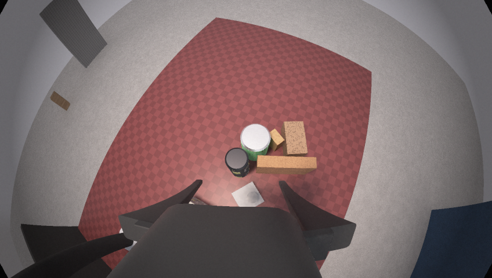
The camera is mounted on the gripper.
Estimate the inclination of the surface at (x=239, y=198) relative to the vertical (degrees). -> 90°
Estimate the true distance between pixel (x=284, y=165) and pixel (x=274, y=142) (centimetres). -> 8.5 centimetres
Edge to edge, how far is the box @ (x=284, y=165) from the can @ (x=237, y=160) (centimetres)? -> 2.0 centimetres
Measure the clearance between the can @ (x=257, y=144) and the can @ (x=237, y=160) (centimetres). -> 1.0 centimetres
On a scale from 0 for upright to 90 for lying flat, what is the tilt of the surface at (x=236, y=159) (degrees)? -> 90°
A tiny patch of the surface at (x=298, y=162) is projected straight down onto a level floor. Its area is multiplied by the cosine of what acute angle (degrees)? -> 0°
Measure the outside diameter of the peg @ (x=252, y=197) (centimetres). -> 3.0 centimetres
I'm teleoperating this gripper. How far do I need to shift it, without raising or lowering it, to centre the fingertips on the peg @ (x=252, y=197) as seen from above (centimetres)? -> 2.0 centimetres
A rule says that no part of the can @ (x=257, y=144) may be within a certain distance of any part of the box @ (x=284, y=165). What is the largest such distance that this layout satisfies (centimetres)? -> 0.8 centimetres
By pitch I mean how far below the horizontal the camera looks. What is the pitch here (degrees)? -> 70°
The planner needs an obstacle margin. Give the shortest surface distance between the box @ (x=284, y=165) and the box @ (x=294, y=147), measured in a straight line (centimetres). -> 1.7 centimetres
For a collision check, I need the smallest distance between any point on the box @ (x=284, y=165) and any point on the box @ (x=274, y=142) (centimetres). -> 3.9 centimetres
